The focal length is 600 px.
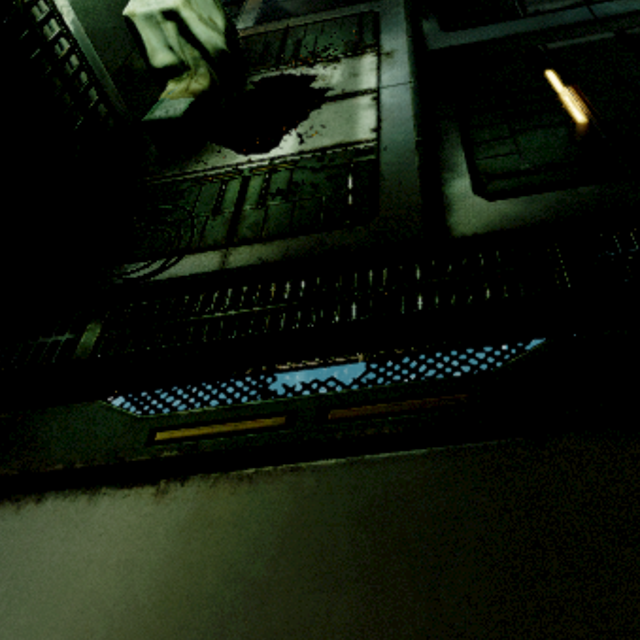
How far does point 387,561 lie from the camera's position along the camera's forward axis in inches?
86.0

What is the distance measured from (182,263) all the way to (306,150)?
3.78 feet

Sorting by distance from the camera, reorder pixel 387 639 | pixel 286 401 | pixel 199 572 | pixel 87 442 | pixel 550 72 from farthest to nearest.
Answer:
pixel 550 72 → pixel 87 442 → pixel 286 401 → pixel 199 572 → pixel 387 639

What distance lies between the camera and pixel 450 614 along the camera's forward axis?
2.02 meters

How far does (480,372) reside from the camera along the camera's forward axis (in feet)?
8.15

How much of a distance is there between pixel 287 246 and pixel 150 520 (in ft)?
5.03

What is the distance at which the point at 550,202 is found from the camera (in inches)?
124

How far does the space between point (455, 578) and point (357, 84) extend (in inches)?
140

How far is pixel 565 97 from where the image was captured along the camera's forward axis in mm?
4133

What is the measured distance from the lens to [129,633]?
2319mm

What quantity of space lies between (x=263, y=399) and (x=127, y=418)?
598 millimetres

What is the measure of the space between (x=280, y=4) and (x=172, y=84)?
4.15 metres

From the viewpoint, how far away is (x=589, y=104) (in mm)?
3926

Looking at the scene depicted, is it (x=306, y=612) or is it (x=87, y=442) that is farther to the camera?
(x=87, y=442)

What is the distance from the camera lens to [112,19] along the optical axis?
461cm

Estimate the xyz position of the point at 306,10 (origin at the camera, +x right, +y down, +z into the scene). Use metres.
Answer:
(-0.16, -4.02, 7.40)

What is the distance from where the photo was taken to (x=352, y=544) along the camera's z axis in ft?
7.42

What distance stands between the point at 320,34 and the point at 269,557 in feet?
14.8

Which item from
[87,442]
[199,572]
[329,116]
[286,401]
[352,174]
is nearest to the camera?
[199,572]

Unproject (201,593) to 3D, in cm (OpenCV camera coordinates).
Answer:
(-39, 93, 233)

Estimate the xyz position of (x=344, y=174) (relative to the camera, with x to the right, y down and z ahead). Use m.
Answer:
(0.17, -0.93, 3.72)

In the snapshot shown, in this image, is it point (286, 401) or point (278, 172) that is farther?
point (278, 172)

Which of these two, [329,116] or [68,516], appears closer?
[68,516]
